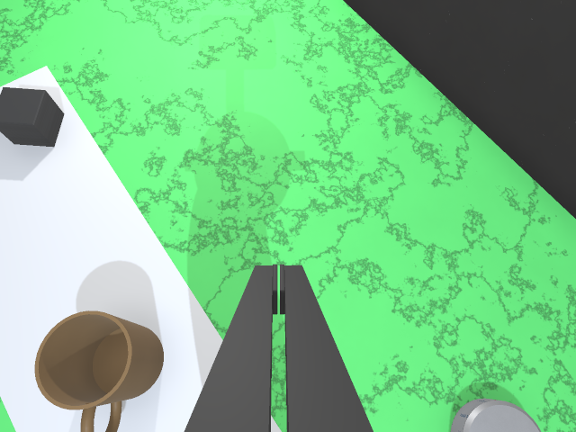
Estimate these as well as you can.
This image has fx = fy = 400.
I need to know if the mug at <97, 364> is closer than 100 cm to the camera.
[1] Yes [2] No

[1] Yes

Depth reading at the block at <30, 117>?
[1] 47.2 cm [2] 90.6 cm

[1] 47.2 cm

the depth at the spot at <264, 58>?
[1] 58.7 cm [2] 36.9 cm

[1] 58.7 cm

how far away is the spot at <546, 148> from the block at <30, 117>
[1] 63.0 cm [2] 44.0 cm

[1] 63.0 cm

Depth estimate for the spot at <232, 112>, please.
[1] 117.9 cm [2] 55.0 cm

[2] 55.0 cm

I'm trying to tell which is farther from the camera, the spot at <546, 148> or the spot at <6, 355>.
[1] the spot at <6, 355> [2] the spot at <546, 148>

[2] the spot at <546, 148>

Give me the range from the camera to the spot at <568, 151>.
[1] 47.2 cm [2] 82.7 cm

[1] 47.2 cm

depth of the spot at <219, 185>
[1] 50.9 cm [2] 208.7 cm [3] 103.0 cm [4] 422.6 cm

[1] 50.9 cm

